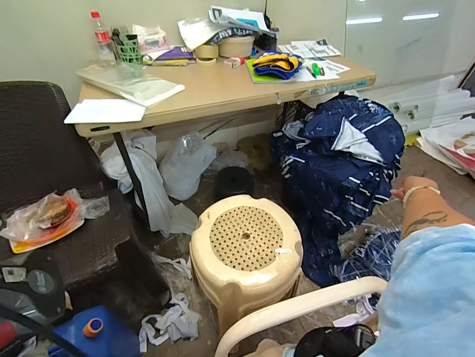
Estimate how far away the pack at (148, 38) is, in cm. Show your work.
Opposite edges: (132, 33), (166, 33)
Physical span ≈ 15.4 cm
Apparent span = 166 - 132 = 34 px
Focal length ≈ 230 px
Depth = focal length × physical span / apparent span = 230 × 15.4 / 34 = 104.2 cm
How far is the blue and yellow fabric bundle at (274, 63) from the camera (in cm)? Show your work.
Opposite edges: (253, 61), (300, 68)
Physical span ≈ 19.9 cm
Apparent span = √((300 - 253)² + (68 - 61)²) = 48 px
Depth = focal length × physical span / apparent span = 230 × 19.9 / 48 = 95.4 cm
